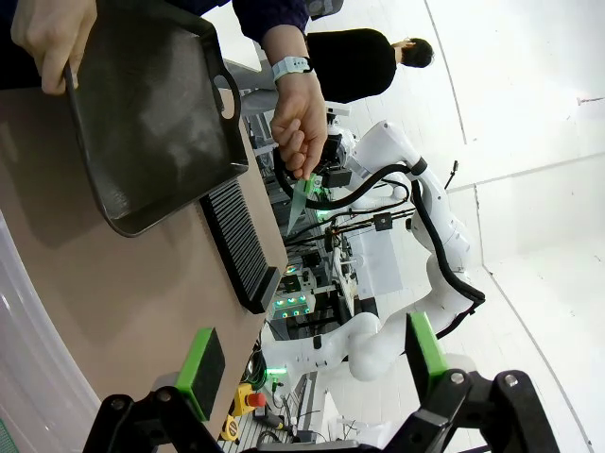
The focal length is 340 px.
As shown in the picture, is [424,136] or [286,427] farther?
[424,136]

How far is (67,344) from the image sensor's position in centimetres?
29.1

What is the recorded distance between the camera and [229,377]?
602 millimetres

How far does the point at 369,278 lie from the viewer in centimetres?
272.0

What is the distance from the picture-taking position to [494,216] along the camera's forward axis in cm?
402.3

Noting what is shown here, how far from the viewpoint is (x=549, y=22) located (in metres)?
2.918

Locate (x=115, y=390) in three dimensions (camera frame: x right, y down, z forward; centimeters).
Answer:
(-22.1, 18.8, 33.4)

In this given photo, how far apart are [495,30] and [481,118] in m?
1.150

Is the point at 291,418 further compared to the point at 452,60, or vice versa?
the point at 452,60

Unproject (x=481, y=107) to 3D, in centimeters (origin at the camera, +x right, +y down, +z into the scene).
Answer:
(216.1, -150.0, 355.7)

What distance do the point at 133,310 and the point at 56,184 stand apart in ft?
0.632

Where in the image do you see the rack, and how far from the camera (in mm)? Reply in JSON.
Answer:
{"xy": [237, 241], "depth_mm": 754}

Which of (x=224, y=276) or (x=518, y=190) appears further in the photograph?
(x=518, y=190)

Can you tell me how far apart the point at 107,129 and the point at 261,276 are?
0.562 m

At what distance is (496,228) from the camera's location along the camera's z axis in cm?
407.2

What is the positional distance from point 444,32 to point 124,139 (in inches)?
162.53

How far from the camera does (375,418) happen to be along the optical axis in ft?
9.479

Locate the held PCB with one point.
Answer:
(301,200)

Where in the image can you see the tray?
(152, 113)

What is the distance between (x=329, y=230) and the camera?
8.636 ft
